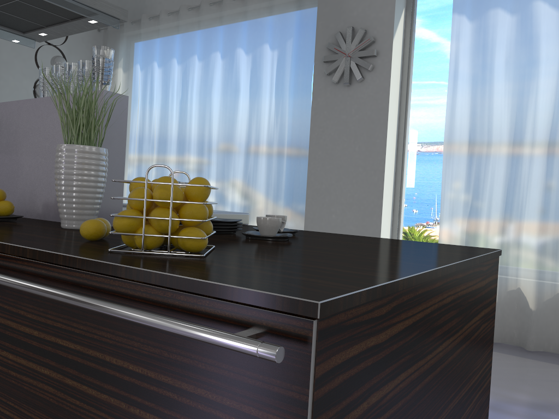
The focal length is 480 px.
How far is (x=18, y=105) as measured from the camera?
1856 millimetres

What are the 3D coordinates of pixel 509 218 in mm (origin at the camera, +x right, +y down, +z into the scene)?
(1704, 67, 3586)

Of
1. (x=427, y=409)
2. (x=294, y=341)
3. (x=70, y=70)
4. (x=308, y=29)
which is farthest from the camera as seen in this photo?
(x=308, y=29)

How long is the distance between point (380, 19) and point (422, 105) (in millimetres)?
810

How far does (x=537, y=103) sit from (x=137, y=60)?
451cm

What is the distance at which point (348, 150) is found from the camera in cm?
424

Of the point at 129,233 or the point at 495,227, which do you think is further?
the point at 495,227

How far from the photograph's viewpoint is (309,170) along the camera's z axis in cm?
445

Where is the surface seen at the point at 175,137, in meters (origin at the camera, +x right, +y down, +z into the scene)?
(-1.18, -0.81, 5.49)

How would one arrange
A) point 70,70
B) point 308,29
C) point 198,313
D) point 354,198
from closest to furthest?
point 198,313, point 70,70, point 354,198, point 308,29

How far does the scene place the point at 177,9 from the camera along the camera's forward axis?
18.6ft

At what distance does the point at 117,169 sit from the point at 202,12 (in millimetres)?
4173

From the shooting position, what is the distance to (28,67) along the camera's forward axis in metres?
5.62

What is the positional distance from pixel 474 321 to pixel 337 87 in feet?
10.7

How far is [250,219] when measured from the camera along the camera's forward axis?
494cm

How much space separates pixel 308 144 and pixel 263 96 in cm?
75

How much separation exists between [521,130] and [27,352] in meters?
3.58

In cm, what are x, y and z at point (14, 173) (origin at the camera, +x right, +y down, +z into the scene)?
(-102, -14, 187)

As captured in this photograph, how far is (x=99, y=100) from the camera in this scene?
5.19ft

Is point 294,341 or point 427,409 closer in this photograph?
point 294,341

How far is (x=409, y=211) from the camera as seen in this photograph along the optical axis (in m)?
4.21

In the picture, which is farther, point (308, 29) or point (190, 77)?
point (190, 77)

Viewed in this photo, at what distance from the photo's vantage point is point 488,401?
1635mm
